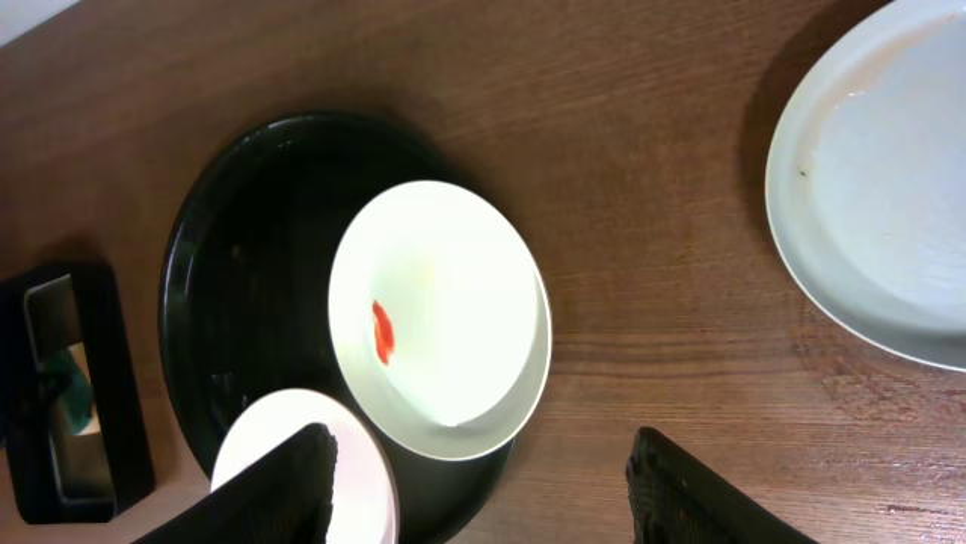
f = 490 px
Along where the gripper points, the separation between its tips and the round white shallow plate at (x=867, y=157) is 187 millimetres.
Relative to where the gripper currently aims, the round white shallow plate at (x=867, y=157) lies 204 millimetres to the right and 19 millimetres up.
